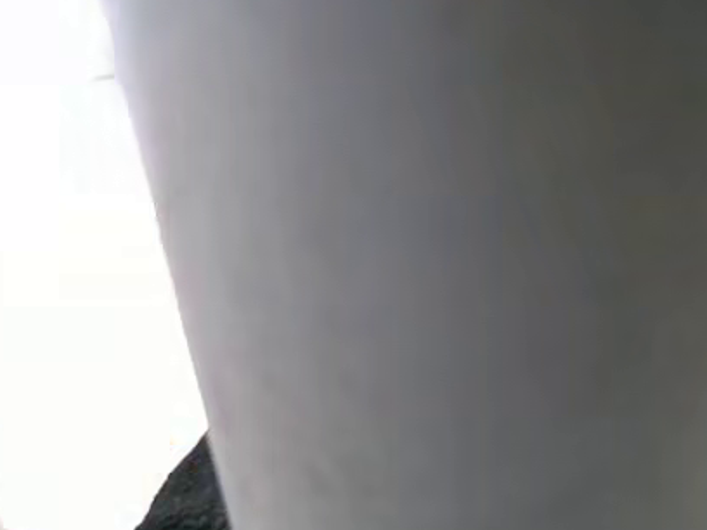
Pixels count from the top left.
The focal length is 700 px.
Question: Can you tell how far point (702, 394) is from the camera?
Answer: Its depth is about 4.7 cm.

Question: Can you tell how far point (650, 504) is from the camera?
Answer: Its depth is about 5.1 cm.

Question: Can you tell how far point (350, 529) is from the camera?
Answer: Its depth is about 5.7 cm.

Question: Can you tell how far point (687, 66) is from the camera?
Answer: Its depth is about 3.9 cm.

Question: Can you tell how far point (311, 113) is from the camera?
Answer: Its depth is about 4.4 cm.

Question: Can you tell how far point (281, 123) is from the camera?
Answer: Its depth is about 4.5 cm.

